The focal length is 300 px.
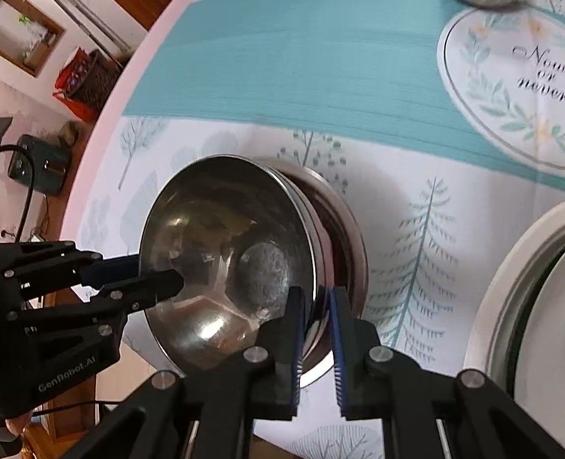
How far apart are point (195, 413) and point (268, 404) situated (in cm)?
2.0

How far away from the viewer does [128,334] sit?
280 mm

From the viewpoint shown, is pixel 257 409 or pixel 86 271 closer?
pixel 257 409

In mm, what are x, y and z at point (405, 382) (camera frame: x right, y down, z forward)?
(29, 38, 63)

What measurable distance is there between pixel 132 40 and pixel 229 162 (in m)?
1.502

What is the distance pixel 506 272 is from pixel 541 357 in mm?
75

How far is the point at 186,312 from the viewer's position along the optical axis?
0.549ft

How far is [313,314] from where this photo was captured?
0.114 metres

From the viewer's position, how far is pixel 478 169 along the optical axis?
178 mm

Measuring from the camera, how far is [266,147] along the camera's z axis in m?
0.251

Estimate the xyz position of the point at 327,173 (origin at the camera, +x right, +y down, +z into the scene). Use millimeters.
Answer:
(34, -42, 224)

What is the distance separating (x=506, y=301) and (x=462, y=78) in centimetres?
17.9

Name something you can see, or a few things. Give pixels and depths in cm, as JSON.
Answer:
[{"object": "larger steel bowl", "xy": [344, 242], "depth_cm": 15.3}, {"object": "round printed emblem", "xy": [530, 89], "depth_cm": 16.5}, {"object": "wider white dish", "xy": [500, 287], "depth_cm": 14.4}]

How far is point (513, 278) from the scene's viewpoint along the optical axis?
0.141 meters

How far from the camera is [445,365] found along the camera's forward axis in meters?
0.164

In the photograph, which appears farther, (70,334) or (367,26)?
(367,26)

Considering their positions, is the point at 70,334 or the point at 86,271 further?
the point at 86,271

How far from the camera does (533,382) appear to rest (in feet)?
0.434
